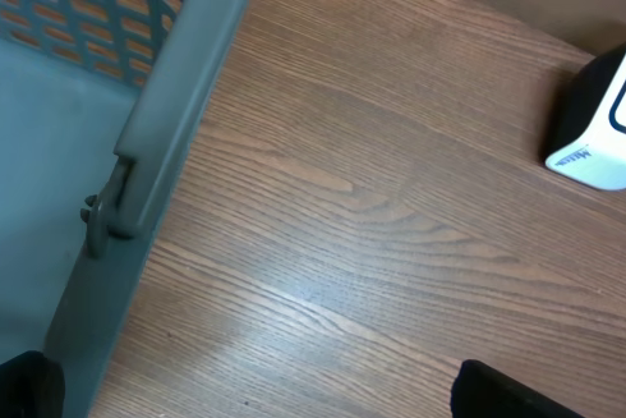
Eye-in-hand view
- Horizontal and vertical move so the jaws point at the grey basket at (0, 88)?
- Left by 0.232 metres; up by 0.024 metres
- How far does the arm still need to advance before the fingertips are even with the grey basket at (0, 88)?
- 0.326 metres
